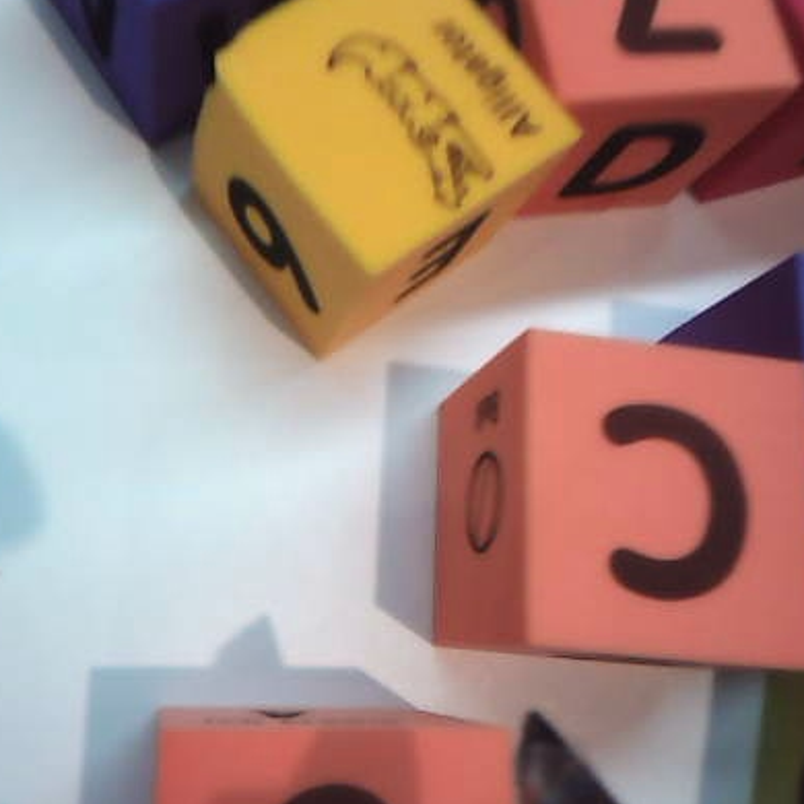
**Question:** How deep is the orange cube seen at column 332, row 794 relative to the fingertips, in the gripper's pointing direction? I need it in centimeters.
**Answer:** 1.8

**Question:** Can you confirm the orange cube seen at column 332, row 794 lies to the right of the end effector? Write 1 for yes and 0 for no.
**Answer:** 1

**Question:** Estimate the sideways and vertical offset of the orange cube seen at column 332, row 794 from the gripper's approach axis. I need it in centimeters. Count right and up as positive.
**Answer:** 1.1, -3.2

